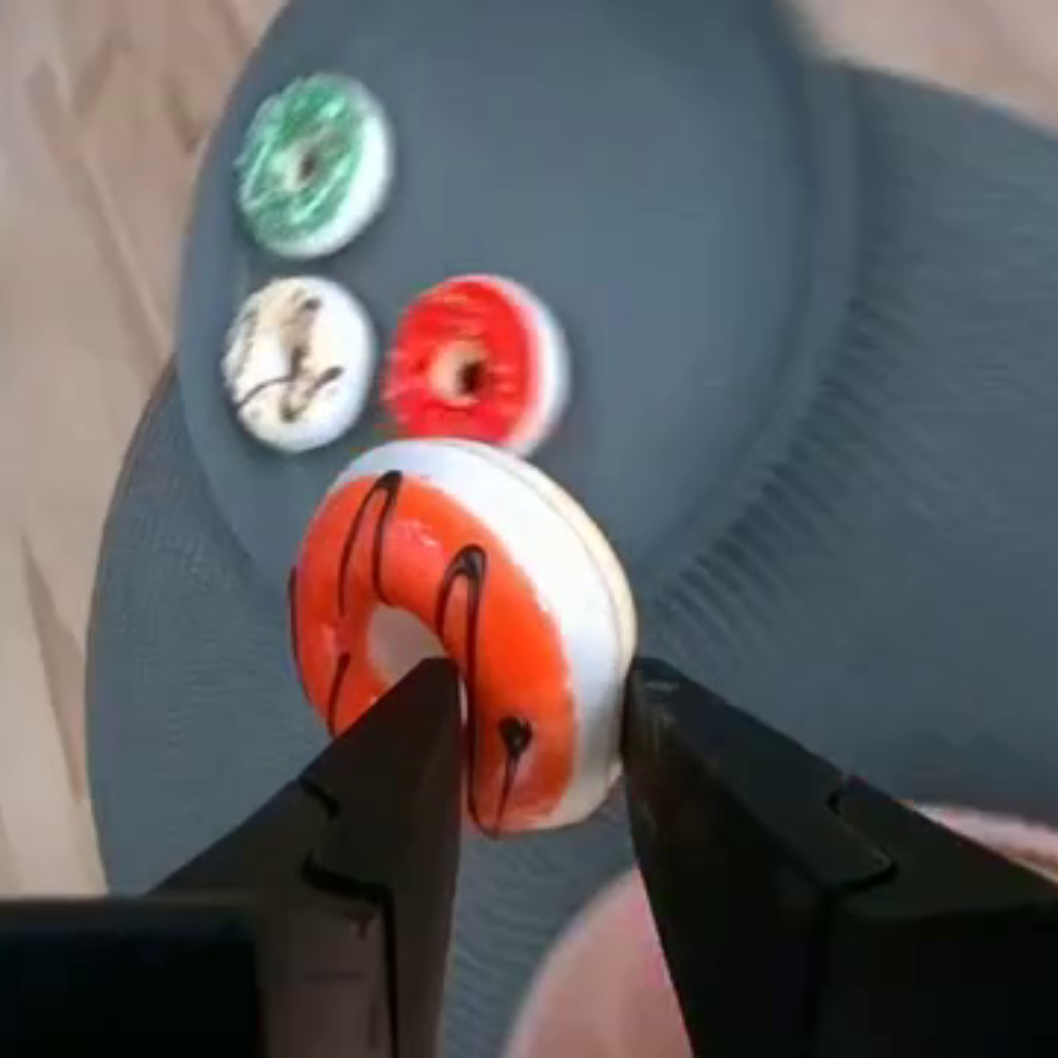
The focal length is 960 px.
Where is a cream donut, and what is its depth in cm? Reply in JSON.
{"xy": [298, 362], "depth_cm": 26.2}
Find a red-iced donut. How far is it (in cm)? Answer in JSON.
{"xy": [480, 351], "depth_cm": 22.8}
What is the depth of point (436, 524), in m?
0.11
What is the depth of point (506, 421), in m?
0.23
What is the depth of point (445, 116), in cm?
25.3
